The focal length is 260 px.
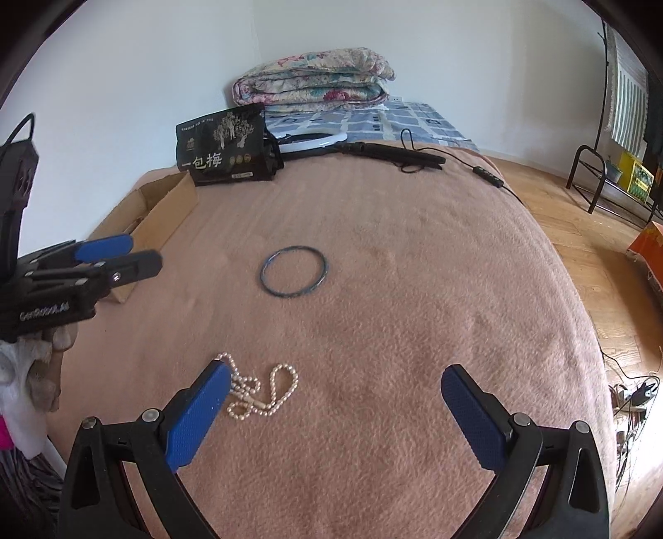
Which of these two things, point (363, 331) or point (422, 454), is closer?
point (422, 454)

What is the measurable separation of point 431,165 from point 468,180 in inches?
3.03

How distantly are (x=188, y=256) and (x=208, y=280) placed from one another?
0.070 metres

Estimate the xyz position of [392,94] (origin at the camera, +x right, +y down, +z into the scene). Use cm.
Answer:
(36.5, -119.8, 121.2)

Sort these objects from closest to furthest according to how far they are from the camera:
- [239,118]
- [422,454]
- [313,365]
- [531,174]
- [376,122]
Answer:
1. [422,454]
2. [313,365]
3. [239,118]
4. [376,122]
5. [531,174]

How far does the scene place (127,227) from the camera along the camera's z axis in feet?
1.255

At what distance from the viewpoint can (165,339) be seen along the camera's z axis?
0.219 metres

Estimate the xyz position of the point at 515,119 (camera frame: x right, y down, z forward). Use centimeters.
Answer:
(122.6, -113.5, 109.7)

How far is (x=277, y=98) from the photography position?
923 mm

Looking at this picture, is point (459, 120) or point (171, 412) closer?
point (171, 412)

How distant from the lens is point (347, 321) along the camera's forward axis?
221 millimetres

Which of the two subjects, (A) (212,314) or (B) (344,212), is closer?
(A) (212,314)

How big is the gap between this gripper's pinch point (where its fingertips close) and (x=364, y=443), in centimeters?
7.7

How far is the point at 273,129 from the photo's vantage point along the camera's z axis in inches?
30.72

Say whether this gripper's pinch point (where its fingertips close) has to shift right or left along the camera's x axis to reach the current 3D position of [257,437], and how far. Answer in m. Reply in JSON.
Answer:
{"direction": "left", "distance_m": 0.057}

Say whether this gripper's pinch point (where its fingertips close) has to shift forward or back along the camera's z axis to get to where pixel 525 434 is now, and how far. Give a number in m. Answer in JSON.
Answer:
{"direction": "back", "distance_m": 0.078}

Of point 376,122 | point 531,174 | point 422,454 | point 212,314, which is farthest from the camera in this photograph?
point 531,174

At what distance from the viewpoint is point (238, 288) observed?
0.840ft

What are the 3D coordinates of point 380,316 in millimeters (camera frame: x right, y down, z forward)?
(41, 25, 220)

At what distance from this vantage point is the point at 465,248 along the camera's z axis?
10.56 inches

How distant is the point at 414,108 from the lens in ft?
3.381

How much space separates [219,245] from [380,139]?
535mm

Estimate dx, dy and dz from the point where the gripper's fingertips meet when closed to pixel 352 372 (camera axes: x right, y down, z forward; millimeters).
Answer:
(14, 28, 60)

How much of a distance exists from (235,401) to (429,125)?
100.9 cm

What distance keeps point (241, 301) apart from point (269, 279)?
0.123ft

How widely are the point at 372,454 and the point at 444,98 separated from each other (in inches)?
70.02

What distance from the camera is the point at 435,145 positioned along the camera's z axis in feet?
1.686
